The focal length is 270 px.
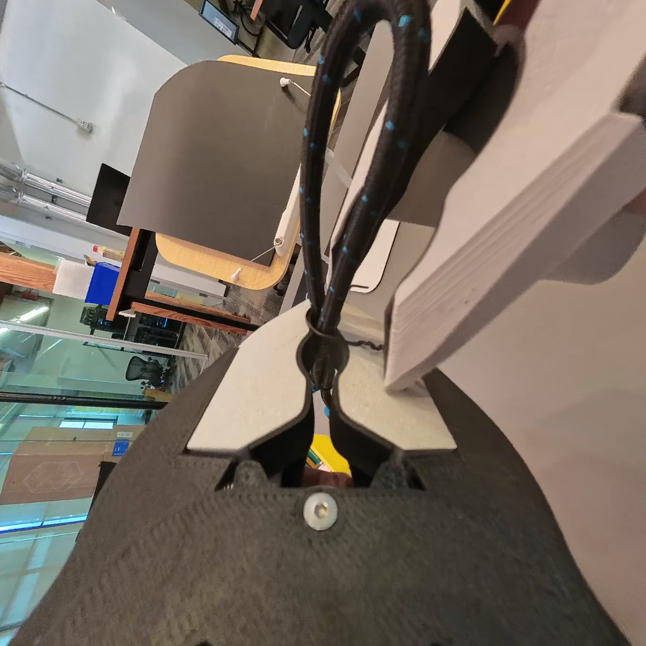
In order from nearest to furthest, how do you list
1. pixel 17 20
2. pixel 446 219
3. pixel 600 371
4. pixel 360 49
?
pixel 446 219
pixel 600 371
pixel 360 49
pixel 17 20

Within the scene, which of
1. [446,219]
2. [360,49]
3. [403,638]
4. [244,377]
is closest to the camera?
[403,638]

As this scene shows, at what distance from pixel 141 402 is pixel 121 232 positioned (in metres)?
0.988

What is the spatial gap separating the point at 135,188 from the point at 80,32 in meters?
4.755

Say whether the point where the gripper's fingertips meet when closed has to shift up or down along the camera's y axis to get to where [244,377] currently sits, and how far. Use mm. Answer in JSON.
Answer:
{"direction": "down", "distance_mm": 27}

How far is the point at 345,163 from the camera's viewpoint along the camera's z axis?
2.141 ft

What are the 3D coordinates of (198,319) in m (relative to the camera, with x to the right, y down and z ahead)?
(-1.232, -0.032, 2.679)

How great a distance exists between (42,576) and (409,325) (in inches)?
264.79

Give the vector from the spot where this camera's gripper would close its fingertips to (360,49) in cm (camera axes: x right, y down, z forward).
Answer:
(28.8, -210.8, 195.8)

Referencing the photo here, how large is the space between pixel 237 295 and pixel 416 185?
372.5 cm

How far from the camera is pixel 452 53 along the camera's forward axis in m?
0.077

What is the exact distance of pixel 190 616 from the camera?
3.8 cm

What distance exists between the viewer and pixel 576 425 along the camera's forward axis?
0.225 m

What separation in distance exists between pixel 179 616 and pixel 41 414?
5.659 metres

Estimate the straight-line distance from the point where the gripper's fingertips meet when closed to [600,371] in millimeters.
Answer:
244

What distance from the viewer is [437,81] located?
3.20 inches

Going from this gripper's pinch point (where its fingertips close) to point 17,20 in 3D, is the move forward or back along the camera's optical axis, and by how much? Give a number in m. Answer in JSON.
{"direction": "forward", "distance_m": 2.754}

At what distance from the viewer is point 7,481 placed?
2582mm

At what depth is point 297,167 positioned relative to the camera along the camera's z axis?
0.391 meters

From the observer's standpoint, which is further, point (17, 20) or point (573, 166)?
point (17, 20)

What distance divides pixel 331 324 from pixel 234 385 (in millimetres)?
38

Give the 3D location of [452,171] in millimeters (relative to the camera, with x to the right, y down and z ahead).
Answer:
(50, -59, 105)

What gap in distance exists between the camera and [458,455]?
62 mm

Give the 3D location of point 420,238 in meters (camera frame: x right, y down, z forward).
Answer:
(0.146, -0.127, 0.408)

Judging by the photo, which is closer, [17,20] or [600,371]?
[600,371]

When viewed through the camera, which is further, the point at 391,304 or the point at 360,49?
the point at 360,49

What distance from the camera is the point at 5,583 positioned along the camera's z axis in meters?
3.722
